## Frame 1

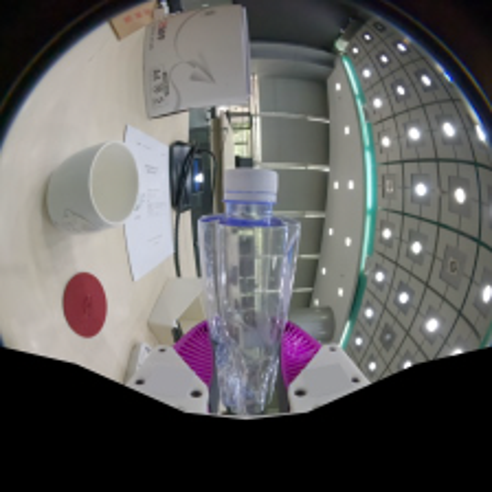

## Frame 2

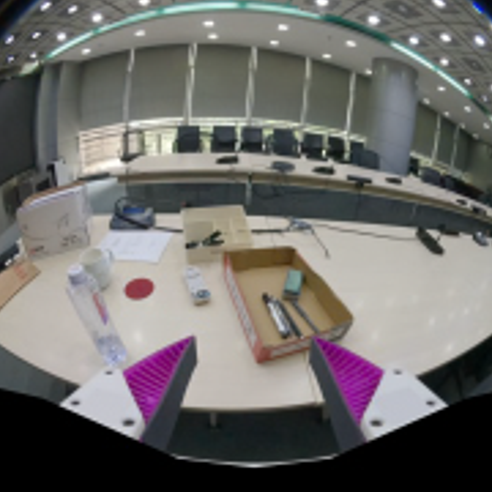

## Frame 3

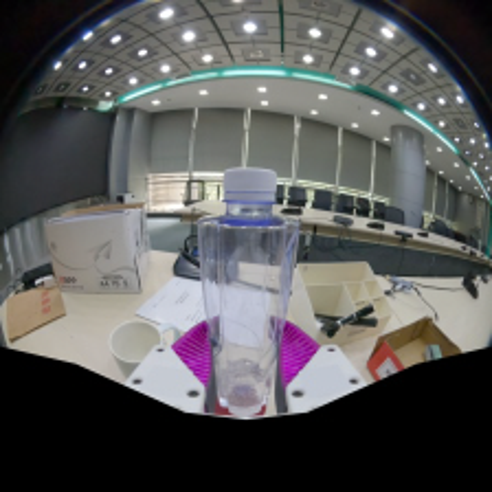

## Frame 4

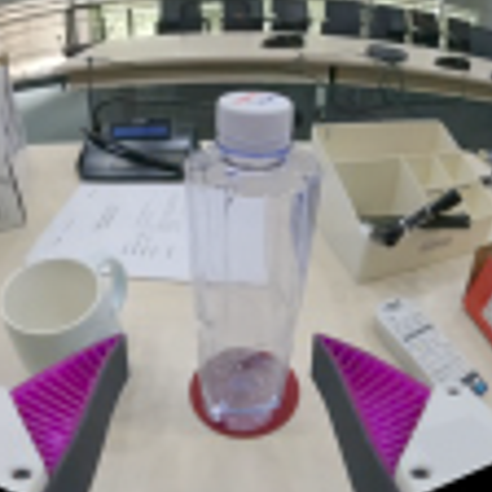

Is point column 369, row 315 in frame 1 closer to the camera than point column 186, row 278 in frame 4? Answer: No.
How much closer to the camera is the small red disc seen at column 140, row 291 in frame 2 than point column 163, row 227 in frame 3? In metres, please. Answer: 3.52
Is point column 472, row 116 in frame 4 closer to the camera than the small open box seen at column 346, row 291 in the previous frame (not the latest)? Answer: No.
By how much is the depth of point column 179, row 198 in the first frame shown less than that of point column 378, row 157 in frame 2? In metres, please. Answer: 2.62
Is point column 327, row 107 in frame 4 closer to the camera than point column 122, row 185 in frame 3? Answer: Yes.
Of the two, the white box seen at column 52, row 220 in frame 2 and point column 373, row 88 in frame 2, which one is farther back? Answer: point column 373, row 88 in frame 2
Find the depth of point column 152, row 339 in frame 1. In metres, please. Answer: 0.35
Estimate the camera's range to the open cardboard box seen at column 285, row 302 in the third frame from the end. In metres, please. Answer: 0.62
